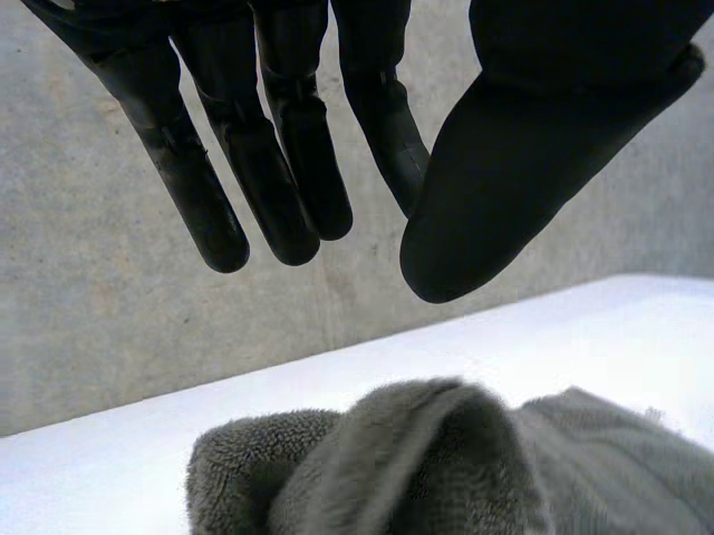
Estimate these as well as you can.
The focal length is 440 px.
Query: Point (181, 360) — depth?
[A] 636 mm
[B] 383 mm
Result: A
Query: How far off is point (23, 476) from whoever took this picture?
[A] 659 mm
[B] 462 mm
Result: B
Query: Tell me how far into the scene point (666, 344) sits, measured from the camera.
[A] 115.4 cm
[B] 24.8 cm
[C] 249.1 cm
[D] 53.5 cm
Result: D
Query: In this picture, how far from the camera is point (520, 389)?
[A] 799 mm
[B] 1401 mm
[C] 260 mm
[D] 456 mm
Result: D
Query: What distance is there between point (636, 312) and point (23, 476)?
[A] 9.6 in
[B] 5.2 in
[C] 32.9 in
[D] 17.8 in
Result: C
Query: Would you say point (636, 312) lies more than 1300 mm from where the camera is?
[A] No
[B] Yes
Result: A
